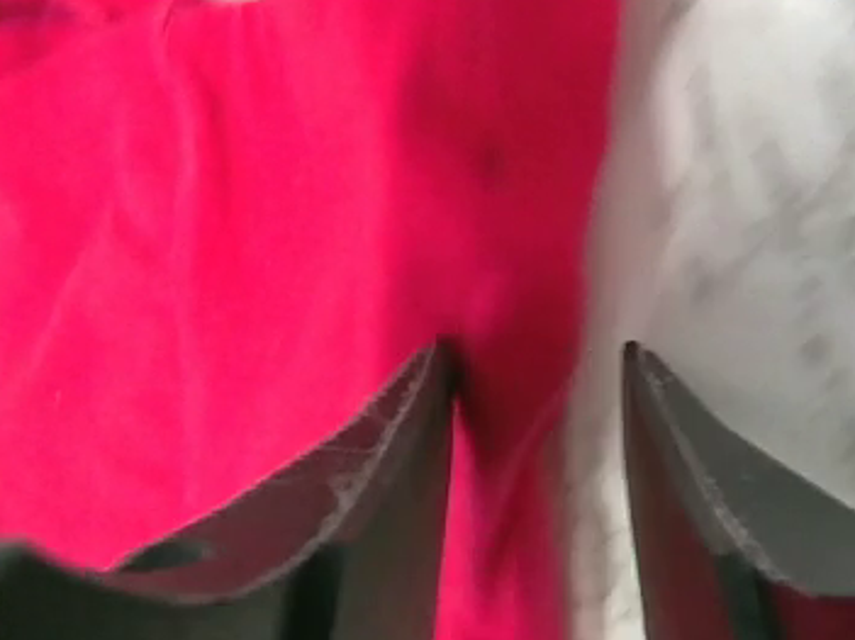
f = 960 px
Query: In the left-right direction, how far is the red cloth near (198,210) from the fingers?
Result: left by 7.0 cm
Query: Is the red cloth near (198,210) beyond where the jaws end up after a 4 cm advance along their pointing direction? Yes or no?
Result: yes
